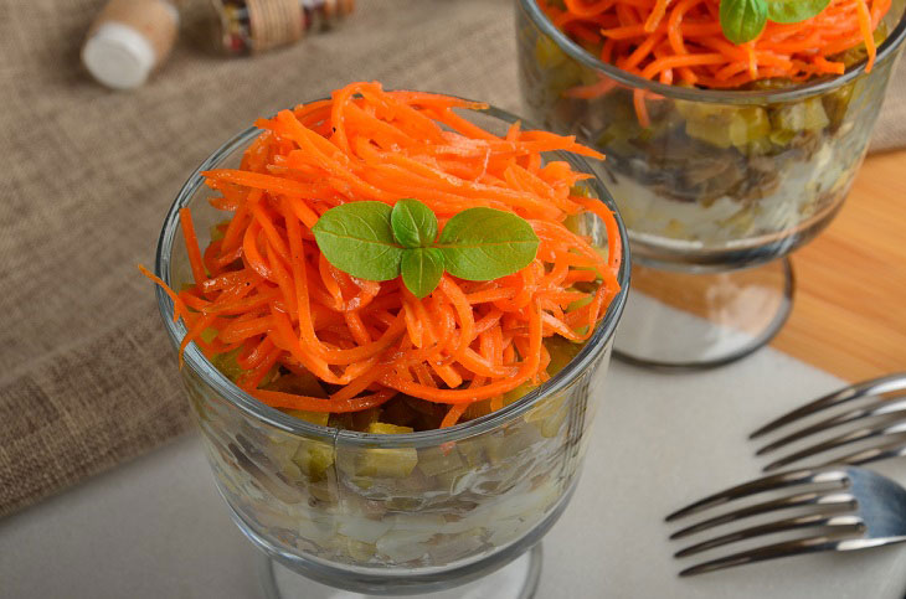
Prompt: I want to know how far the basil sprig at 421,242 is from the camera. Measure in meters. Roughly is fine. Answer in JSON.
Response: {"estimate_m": 0.30}

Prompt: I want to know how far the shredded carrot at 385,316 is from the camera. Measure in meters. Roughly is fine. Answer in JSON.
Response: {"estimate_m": 0.31}

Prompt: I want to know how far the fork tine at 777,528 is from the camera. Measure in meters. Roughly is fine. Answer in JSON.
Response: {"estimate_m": 0.38}

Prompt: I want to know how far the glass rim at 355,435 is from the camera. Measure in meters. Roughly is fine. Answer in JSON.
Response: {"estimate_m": 0.29}

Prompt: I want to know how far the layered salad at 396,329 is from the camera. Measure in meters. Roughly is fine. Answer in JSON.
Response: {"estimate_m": 0.30}

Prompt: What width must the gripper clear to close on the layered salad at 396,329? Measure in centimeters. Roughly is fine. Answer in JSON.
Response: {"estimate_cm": 9}

